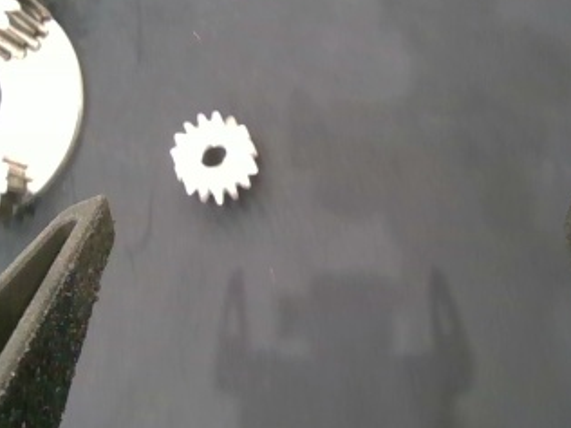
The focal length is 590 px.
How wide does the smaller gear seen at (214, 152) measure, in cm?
roughly 4.1 cm

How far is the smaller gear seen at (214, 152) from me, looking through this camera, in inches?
roughly 12.0 in

